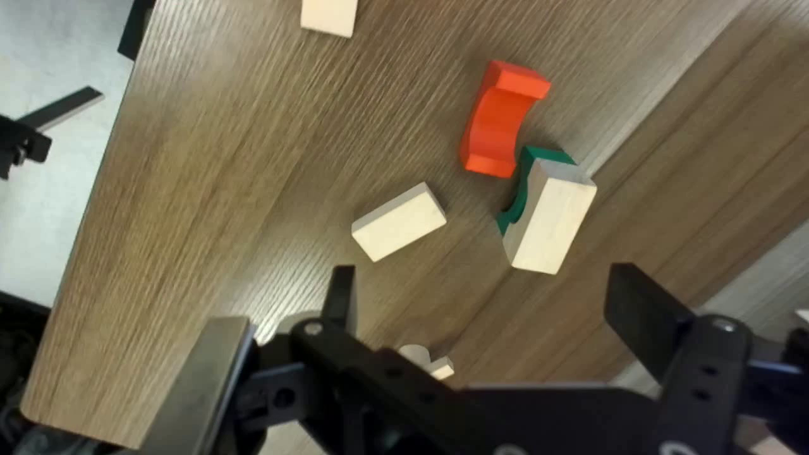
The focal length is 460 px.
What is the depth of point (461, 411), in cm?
7.8
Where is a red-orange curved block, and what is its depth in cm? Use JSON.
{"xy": [495, 126], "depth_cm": 28.4}
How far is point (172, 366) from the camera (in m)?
0.390
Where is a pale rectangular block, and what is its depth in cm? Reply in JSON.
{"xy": [399, 222], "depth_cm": 31.2}
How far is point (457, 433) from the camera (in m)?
0.073
